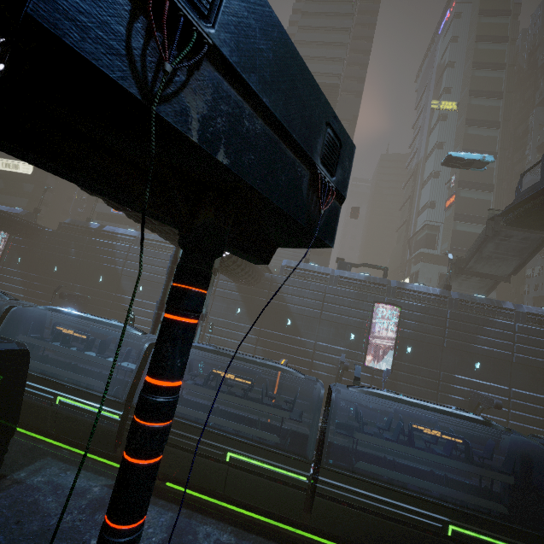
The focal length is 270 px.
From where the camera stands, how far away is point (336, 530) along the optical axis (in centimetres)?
1021

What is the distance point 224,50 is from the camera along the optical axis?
64.5 inches

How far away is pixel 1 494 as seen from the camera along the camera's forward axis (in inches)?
389

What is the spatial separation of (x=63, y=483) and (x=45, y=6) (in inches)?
622

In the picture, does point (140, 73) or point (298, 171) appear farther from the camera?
point (298, 171)

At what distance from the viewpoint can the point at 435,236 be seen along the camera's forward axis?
158 ft

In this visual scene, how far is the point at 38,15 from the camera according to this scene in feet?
3.37

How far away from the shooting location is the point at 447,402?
1003 inches

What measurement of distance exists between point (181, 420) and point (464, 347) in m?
26.7

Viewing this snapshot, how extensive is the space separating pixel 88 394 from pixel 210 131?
48.5ft

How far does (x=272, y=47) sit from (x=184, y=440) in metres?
13.3

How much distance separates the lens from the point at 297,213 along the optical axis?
2.39m

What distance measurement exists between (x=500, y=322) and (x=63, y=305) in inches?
1881

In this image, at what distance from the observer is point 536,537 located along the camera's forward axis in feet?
30.2

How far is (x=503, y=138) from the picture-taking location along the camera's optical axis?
4951 cm

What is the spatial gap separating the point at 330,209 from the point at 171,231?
39.0 feet

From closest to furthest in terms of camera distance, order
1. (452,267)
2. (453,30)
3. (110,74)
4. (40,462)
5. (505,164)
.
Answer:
1. (110,74)
2. (40,462)
3. (452,267)
4. (505,164)
5. (453,30)

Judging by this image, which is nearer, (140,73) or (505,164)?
(140,73)

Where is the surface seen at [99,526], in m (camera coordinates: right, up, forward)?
(-6.01, -8.86, 9.51)

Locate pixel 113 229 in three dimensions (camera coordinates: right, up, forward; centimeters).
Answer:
(-2038, 547, 3511)

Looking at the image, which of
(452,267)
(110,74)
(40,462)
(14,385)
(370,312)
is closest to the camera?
(110,74)

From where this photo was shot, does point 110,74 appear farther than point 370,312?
No

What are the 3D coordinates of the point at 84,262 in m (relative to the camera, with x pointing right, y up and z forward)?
(-23.10, 1.15, 33.79)
